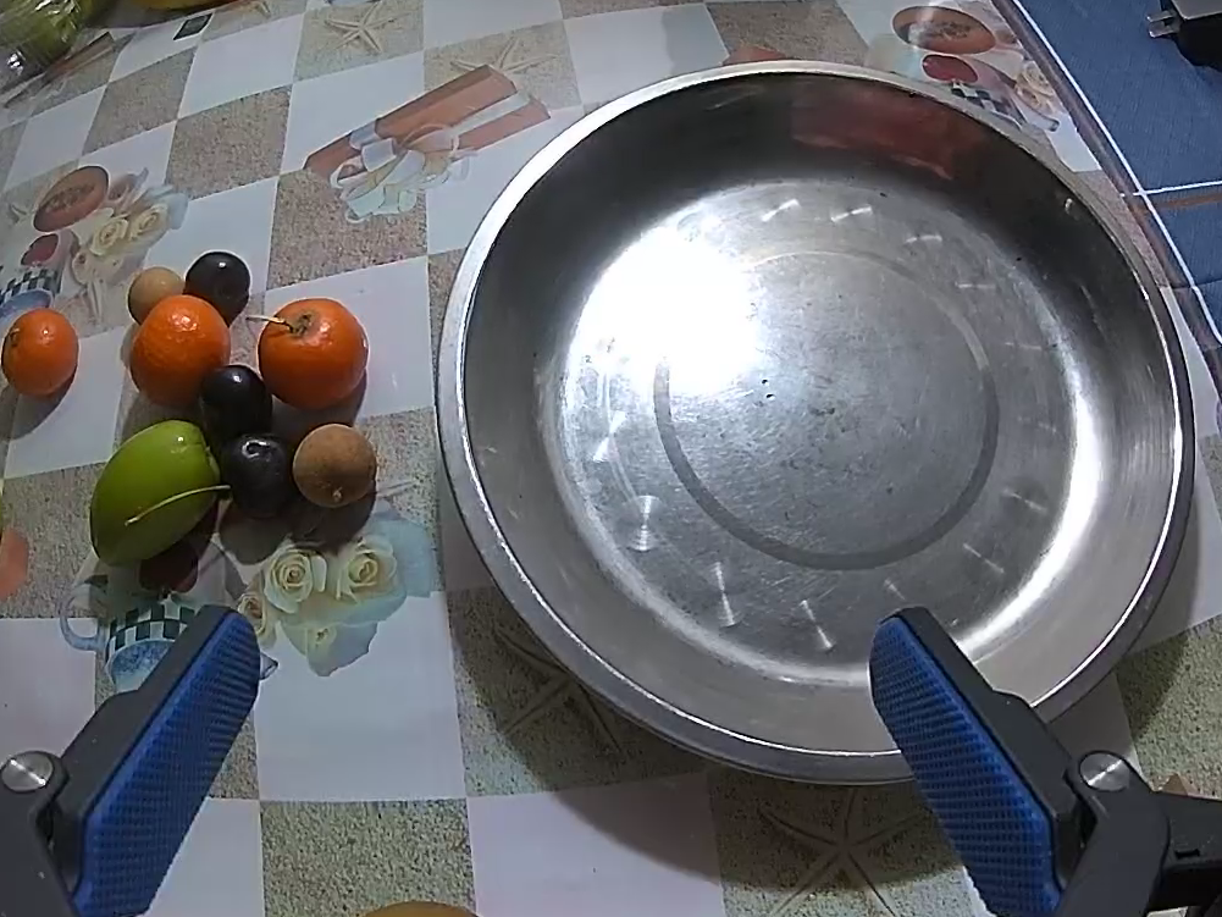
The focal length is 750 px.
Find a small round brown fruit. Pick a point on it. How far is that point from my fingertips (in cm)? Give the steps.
Where the fingertips would meet: pixel (565, 609), depth ≈ 12.9 cm
Small round brown fruit: pixel (335, 464), depth ≈ 21.6 cm
Forward = object depth - fingertip depth = 21.6 - 12.9 = 8.7 cm
Right of the fingertips ≈ -6.8 cm
Down from the fingertips ≈ -1.8 cm
Total distance = √(forward² + right² + down²) = √(8.7² + (-6.8)² + (-1.8)²) = 11.2 cm
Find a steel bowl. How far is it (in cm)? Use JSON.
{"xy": [790, 353], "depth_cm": 23.4}
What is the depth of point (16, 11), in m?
0.352
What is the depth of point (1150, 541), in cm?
16.3
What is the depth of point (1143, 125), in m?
0.258
